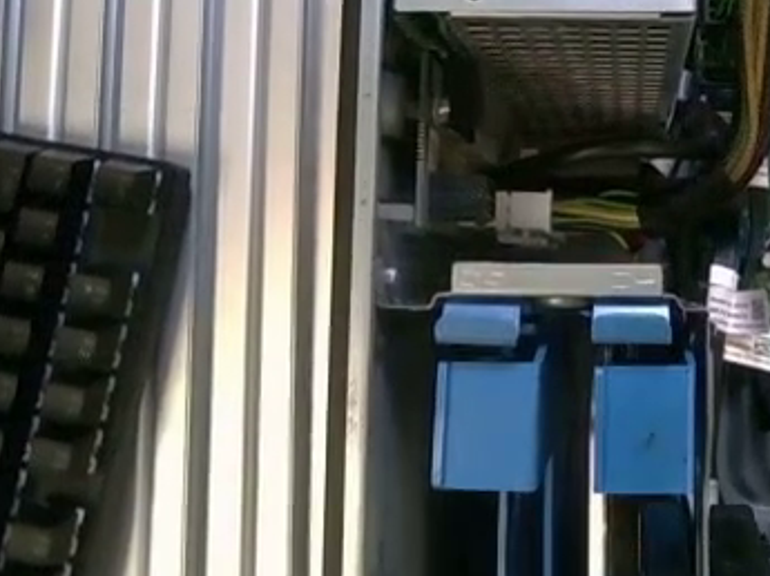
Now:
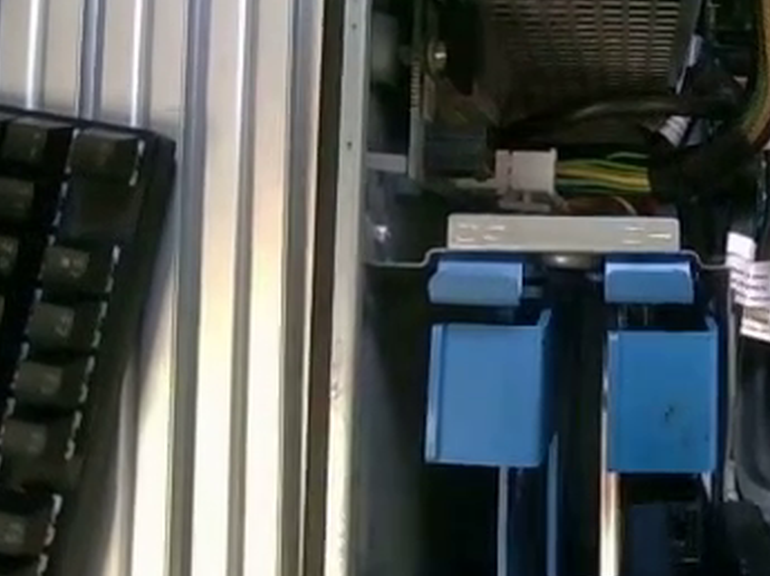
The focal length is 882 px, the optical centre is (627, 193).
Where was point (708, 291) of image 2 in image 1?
[689, 327]
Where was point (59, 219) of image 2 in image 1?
[80, 247]
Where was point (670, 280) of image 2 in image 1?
[651, 323]
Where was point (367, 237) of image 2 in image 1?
[378, 282]
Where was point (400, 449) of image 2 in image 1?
[406, 465]
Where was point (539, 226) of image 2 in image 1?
[535, 272]
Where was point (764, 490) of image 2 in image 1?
[750, 502]
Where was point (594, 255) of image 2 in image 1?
[585, 298]
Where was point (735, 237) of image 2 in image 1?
[718, 270]
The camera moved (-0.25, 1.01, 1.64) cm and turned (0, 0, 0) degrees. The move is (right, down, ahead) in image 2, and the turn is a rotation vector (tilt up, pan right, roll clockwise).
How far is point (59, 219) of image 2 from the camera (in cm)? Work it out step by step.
Same point in image 1: (80, 247)
Lens distortion: too large to triangulate
Depth ≈ 29.6 cm
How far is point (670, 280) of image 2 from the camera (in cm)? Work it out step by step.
Same point in image 1: (651, 323)
Lens distortion: small
Without the rotation = (651, 323) rotated by (0, 0, 0) degrees = (651, 323)
Shift in y = 323 − 280 = 43 px
Pixels from centre = 323 − 193 = 130 px
Depth = (focal length × move down − pixels from centre × move ahead) / shift = (882 × 1.01 − 130 × 1.64) / 43 = (890.82 − 213.2) / 43 = 677.62 / 43 = 15.8 cm
